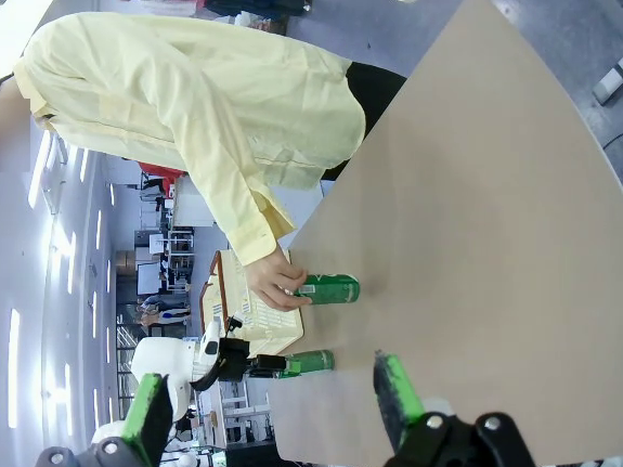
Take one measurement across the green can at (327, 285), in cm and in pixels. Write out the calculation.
True size ≈ 5.3 cm
Edges: (327, 274), (327, 303)
Size in pixels = 303 − 274 = 29 px
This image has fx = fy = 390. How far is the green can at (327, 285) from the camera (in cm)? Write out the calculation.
Depth = focal length × true size / size in pixels = 390 × 5.3 / 29 = 71.3 cm
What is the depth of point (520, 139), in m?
0.383
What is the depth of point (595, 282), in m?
0.301
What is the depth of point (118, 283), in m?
5.028
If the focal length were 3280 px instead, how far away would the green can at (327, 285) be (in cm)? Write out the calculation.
Depth = focal length × true size / size in pixels = 3280 × 5.3 / 29 = 599.4 cm
